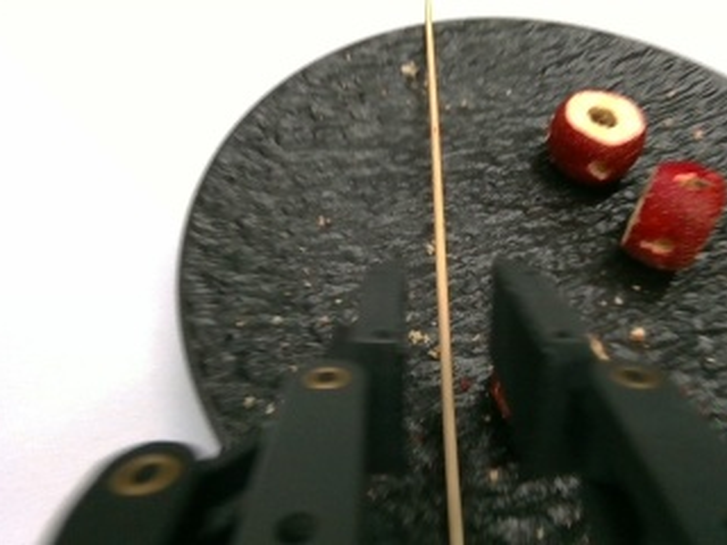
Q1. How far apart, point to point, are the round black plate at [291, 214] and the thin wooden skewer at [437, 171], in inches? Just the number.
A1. 1.9

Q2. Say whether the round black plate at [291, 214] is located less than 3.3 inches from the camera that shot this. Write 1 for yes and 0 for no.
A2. 0

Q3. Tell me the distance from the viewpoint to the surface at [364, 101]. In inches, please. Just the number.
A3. 6.9

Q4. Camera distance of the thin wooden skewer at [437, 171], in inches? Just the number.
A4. 6.3

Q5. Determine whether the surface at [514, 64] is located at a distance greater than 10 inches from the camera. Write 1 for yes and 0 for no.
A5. 0

